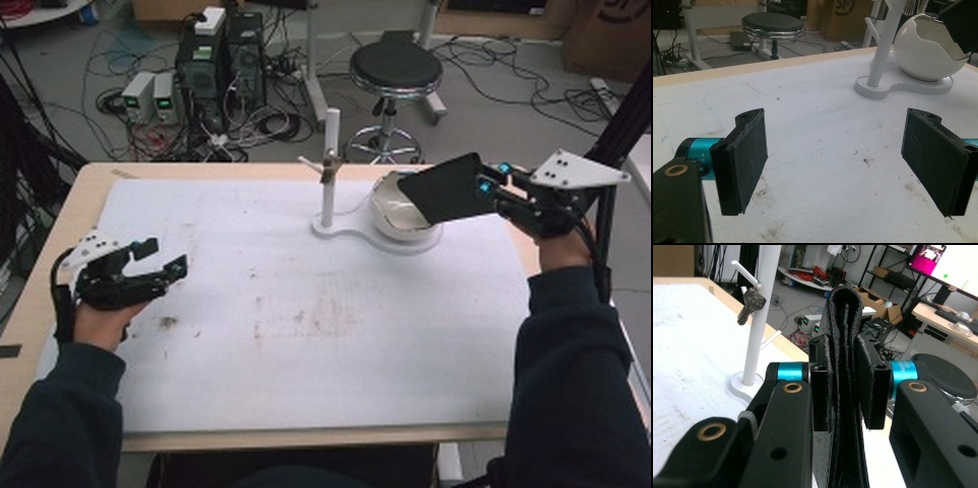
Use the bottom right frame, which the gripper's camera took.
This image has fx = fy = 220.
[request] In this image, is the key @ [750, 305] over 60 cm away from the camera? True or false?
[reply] False
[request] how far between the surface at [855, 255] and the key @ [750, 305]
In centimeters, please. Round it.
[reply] 329 cm
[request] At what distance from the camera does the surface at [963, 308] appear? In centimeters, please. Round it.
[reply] 214 cm
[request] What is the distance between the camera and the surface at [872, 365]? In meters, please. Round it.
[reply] 0.08 m
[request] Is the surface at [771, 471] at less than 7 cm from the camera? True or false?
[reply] True
